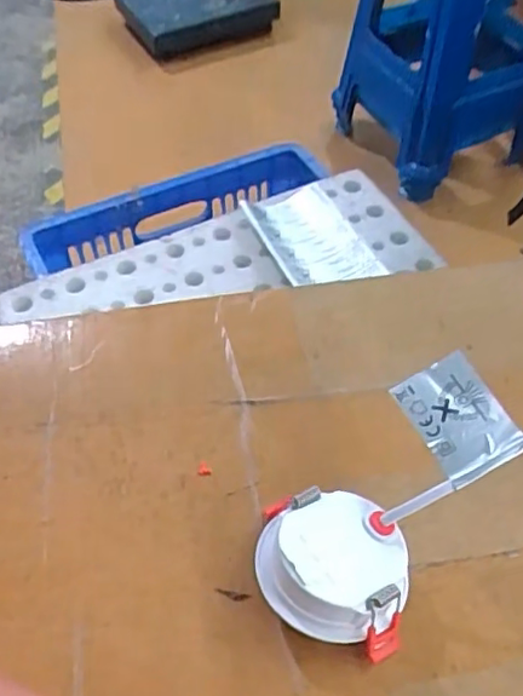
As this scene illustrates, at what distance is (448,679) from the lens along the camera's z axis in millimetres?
294

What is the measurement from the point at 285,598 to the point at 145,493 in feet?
0.324

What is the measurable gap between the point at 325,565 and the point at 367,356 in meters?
0.148

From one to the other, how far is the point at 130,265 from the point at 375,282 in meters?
0.590

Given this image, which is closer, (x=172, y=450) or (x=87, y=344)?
(x=172, y=450)

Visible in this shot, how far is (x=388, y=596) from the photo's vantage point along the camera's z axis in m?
0.291

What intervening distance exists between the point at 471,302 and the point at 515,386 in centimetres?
6.1

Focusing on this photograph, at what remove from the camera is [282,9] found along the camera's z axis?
2.164 meters

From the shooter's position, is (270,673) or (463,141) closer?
(270,673)

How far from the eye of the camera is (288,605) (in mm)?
296

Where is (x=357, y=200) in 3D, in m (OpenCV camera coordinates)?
(0.138, -0.204, 1.027)

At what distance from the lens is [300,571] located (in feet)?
0.957

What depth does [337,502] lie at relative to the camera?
0.323 metres

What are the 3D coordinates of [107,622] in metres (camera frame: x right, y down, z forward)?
(-0.072, 0.128, 0.312)

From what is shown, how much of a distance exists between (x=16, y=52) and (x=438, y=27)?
138.7 centimetres

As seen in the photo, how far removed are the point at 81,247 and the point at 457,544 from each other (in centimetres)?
89.7

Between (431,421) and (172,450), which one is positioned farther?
(172,450)

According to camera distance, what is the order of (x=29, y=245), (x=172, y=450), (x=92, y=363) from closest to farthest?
(x=172, y=450)
(x=92, y=363)
(x=29, y=245)

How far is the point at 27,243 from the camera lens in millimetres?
1091

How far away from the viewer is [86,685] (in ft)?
0.968

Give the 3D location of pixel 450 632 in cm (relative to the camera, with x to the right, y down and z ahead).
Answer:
(8.8, 13.2, 30.7)

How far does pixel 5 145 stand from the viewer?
198.2 centimetres

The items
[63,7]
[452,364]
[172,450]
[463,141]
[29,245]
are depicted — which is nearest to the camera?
[452,364]
